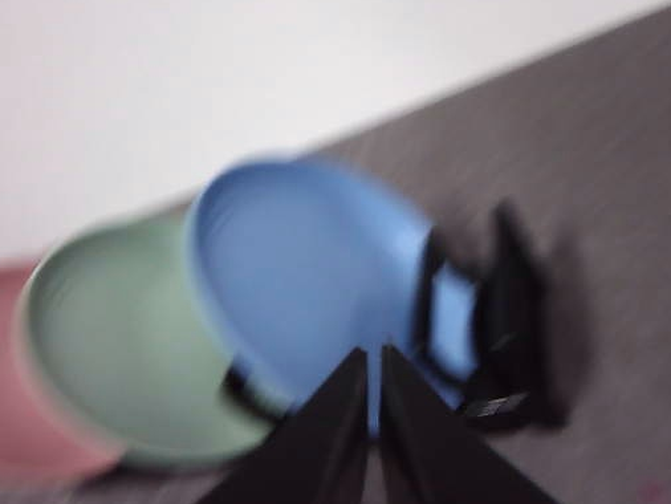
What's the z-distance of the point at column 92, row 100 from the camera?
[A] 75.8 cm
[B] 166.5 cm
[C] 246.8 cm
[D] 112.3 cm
A
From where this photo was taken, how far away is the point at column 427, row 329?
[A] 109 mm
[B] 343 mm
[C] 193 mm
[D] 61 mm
B
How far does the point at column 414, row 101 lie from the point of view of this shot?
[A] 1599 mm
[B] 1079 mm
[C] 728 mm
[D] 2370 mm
C
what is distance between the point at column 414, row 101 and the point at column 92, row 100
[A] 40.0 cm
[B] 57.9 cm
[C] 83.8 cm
A
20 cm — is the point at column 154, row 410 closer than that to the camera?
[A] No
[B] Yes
A
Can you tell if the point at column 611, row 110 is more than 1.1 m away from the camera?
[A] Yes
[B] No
B
